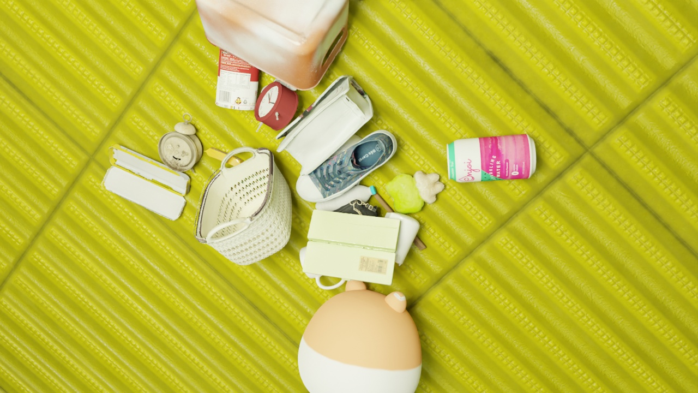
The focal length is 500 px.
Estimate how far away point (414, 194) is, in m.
1.050
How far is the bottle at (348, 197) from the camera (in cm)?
110.5
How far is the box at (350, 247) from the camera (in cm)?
101.4
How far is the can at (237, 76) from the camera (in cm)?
105.7
